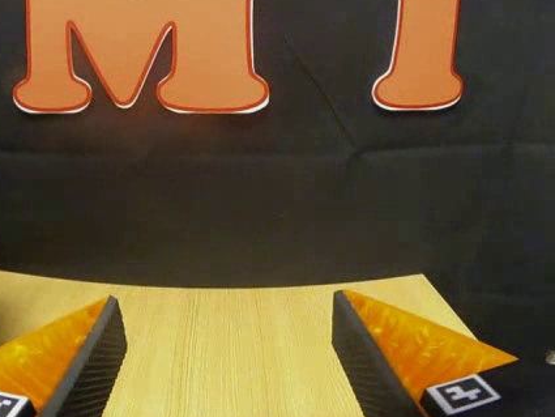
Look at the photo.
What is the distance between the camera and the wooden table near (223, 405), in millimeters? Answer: About 458 millimeters.
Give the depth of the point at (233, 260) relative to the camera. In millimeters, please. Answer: About 676 millimeters.
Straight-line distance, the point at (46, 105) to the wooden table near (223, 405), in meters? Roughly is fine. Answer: About 0.50 meters.
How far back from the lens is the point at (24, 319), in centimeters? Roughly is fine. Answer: About 57 centimeters.
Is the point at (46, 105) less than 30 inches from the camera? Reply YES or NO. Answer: YES.
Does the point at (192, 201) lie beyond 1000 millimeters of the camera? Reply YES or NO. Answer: NO.
